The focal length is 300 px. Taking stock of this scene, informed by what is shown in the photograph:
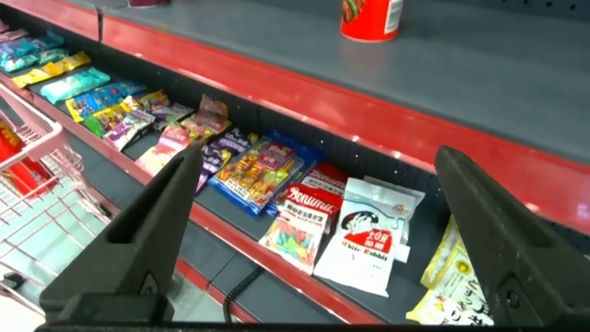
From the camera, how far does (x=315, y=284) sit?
58.4 centimetres

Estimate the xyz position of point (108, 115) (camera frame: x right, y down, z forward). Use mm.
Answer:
(-590, -160, 953)

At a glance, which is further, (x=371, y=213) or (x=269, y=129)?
(x=269, y=129)

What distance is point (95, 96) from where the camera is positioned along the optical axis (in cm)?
100.2

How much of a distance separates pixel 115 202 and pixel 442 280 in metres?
1.206

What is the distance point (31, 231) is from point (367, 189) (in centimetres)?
141.6

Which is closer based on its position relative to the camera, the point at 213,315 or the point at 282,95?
the point at 282,95

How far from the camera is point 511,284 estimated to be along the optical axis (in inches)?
3.21

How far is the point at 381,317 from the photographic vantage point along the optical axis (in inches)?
21.18

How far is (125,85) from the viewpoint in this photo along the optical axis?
1.094 meters

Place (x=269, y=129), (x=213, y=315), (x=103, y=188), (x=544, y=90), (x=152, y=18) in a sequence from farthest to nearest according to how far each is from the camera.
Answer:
(x=103, y=188) → (x=213, y=315) → (x=269, y=129) → (x=152, y=18) → (x=544, y=90)

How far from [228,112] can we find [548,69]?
0.790m

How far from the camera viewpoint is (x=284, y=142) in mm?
811

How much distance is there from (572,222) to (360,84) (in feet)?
0.595

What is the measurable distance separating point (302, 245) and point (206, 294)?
63.7 centimetres

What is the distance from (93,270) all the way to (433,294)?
586mm

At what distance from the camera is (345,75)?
0.922ft

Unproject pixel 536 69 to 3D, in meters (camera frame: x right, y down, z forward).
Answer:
(0.234, -0.094, 0.294)

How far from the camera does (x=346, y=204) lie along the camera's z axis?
2.110 ft

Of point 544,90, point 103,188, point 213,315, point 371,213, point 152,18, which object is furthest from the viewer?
point 103,188

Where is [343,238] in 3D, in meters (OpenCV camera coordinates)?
(0.095, 0.143, 0.604)

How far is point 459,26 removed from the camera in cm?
38.1

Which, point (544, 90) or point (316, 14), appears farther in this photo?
point (316, 14)
